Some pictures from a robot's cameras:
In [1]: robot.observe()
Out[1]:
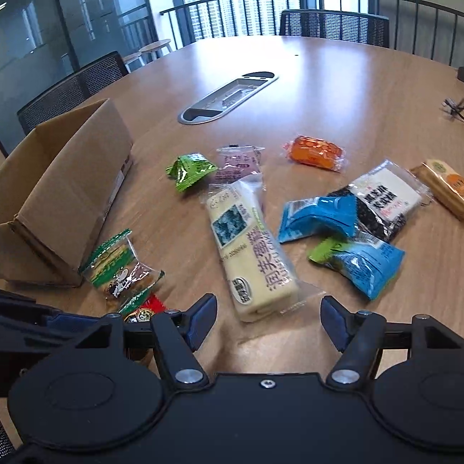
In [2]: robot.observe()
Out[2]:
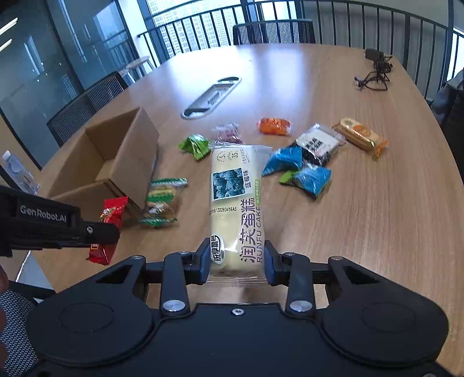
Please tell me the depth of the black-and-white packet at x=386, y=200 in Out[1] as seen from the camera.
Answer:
21.5 centimetres.
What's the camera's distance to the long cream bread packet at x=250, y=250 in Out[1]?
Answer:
Depth: 18.2 centimetres.
